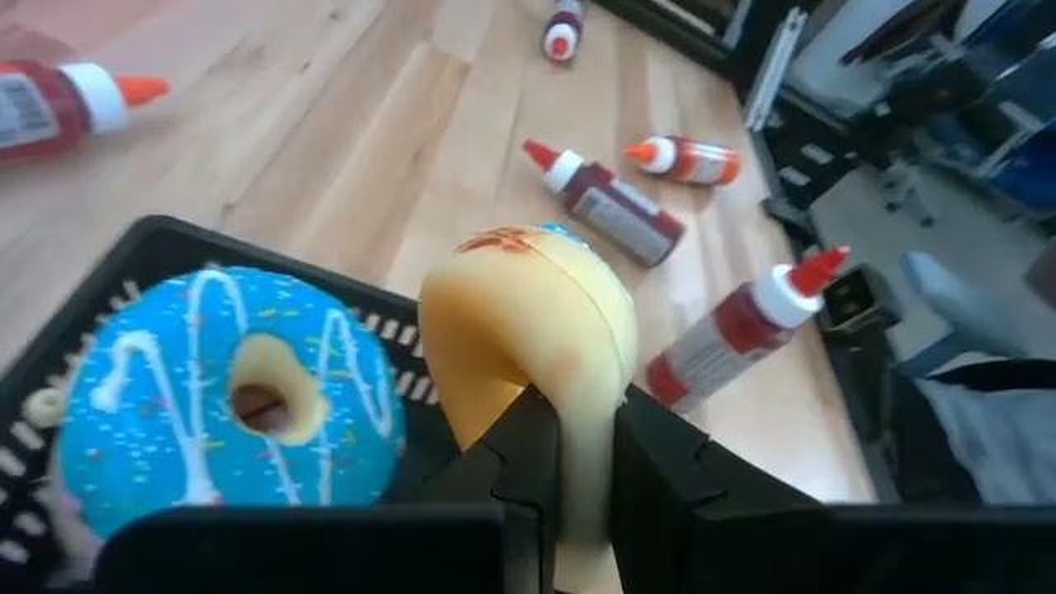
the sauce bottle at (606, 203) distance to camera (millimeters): 350
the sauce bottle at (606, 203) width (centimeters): 3.7
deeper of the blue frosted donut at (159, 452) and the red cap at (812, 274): red cap
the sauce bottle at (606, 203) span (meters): 0.122
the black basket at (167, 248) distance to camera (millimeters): 174
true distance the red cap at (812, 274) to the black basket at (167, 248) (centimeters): 25.0
